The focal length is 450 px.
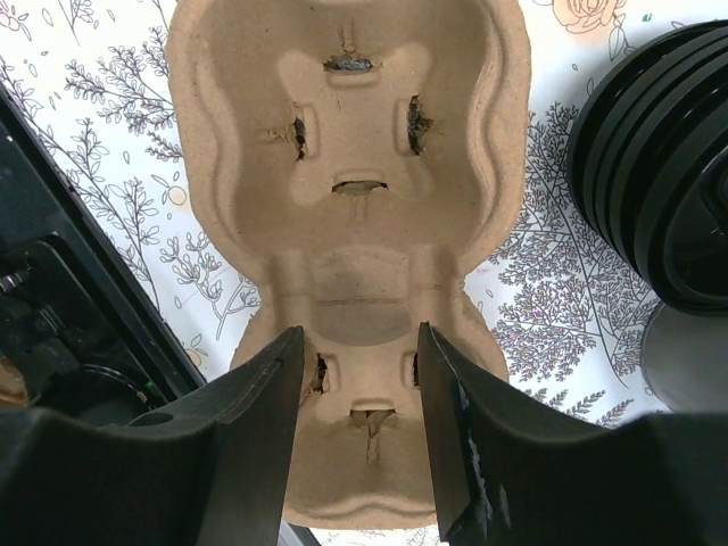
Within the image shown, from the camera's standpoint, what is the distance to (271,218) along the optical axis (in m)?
0.161

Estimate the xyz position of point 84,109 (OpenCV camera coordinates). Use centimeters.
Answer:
(-12.6, -7.6, 19.9)

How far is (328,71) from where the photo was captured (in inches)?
6.46

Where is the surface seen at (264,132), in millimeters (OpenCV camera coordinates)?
(-34, -50, 152)

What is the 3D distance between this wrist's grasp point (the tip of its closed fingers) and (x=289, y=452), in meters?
0.044

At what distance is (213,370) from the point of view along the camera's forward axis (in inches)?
10.03

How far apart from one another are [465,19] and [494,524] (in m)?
0.129

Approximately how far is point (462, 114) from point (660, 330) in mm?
164

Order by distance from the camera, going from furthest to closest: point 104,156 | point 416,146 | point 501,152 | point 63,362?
point 63,362
point 104,156
point 416,146
point 501,152

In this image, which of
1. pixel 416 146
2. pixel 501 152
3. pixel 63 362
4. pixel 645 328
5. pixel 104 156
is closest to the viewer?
pixel 501 152

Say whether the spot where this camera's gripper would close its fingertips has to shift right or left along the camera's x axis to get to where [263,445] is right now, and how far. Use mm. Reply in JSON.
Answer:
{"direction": "left", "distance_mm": 19}

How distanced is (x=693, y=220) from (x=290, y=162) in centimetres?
14.3

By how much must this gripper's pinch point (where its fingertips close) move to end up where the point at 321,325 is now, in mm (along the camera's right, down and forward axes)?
(-14, -2, 12)

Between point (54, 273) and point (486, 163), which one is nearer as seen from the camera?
point (486, 163)

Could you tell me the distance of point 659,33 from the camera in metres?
0.179

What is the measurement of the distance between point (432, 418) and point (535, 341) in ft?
0.469

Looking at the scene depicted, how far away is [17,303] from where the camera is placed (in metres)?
0.239

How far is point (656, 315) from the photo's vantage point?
0.225 meters

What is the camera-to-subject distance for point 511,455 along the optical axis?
0.055 m

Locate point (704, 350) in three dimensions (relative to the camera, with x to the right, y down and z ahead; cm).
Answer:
(15.0, 3.2, 19.5)

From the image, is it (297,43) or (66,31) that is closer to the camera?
(297,43)

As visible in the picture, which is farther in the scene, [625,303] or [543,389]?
[543,389]

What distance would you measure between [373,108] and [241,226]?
6.8 centimetres

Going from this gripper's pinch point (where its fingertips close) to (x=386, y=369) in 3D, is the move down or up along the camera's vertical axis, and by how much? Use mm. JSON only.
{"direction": "down", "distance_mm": 23}

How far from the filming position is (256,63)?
0.142 meters

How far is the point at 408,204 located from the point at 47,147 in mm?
172

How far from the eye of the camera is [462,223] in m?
0.151
